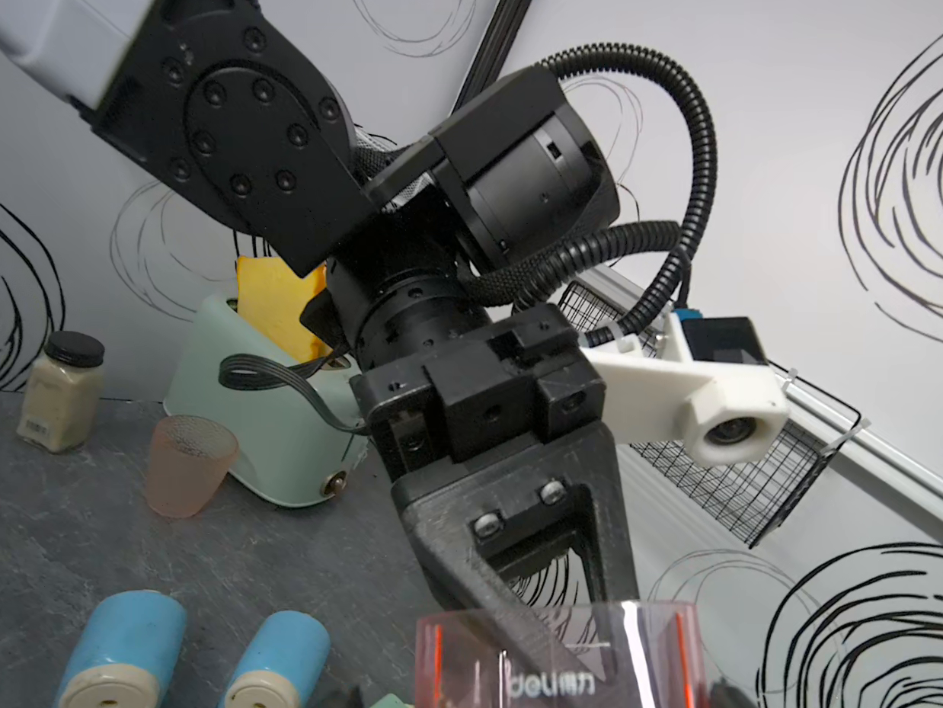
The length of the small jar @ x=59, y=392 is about 11.3 cm.
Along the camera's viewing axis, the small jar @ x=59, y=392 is 48.3 cm out.
